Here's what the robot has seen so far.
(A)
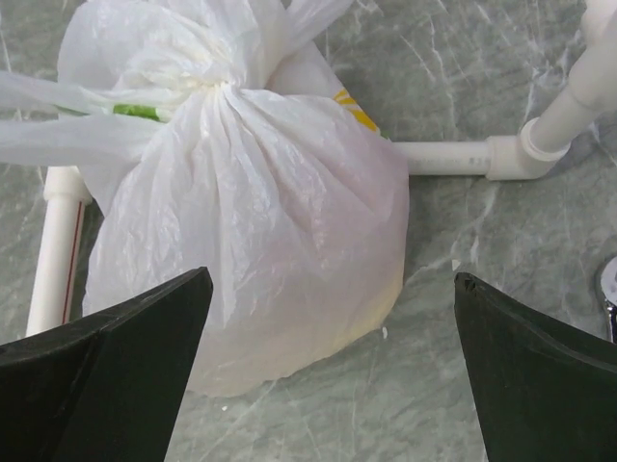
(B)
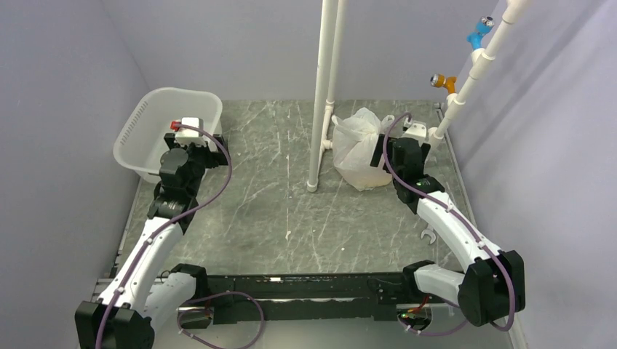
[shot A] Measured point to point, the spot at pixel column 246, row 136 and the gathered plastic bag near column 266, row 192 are 2.9 centimeters apart.
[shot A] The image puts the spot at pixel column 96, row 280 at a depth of 21.6 centimeters.
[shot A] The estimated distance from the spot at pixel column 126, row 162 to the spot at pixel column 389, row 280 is 15.6 centimeters.
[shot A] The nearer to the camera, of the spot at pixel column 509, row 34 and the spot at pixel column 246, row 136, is the spot at pixel column 246, row 136.
